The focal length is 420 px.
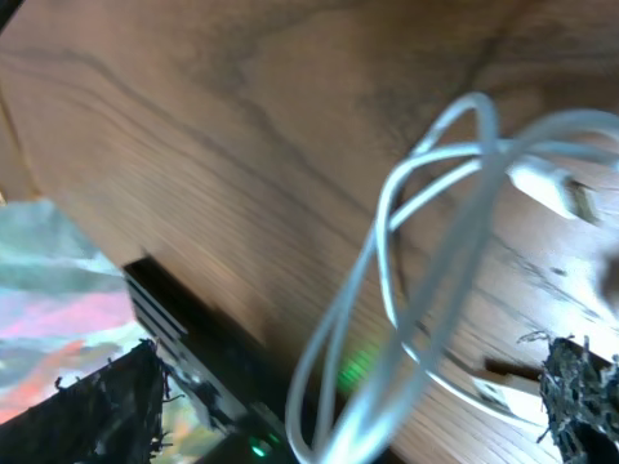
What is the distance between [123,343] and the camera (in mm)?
850

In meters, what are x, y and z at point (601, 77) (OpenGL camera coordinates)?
(0.063, 0.033, -0.084)

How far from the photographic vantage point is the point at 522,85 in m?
0.096

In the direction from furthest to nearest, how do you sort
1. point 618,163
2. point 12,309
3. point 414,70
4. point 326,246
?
point 12,309
point 326,246
point 414,70
point 618,163

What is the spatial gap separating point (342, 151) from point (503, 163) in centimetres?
5.9

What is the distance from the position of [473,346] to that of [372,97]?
8.9cm

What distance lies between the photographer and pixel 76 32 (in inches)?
11.62

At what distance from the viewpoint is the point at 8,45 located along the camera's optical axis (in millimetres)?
445

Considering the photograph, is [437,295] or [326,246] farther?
[326,246]

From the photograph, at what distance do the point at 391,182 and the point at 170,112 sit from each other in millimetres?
152

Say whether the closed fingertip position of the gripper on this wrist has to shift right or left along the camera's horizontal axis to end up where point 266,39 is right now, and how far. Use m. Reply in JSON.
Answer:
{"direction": "left", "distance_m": 0.024}

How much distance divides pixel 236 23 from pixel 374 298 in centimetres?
12.2

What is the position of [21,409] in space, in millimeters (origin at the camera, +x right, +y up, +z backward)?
(-494, -306, -760)

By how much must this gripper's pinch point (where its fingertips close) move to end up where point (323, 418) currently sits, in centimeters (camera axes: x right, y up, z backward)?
(0.0, -6.4, -12.7)

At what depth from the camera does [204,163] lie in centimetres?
22.9

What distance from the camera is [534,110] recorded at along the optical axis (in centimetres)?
9.6

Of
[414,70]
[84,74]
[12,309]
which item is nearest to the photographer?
[414,70]

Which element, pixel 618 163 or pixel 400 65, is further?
pixel 400 65

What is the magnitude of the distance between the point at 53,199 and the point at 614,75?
0.628m

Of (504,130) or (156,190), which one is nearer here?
(504,130)

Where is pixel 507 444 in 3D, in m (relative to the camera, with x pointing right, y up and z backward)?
(0.070, -0.075, -0.141)

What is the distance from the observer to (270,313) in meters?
0.236

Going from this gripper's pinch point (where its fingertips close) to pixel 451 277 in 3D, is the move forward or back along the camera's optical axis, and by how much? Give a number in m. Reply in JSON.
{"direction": "forward", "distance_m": 0.039}

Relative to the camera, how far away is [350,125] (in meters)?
0.142

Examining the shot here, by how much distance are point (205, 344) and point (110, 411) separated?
20.8 cm

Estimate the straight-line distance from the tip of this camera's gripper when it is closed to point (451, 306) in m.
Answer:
0.059

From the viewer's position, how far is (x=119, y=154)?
32.1cm
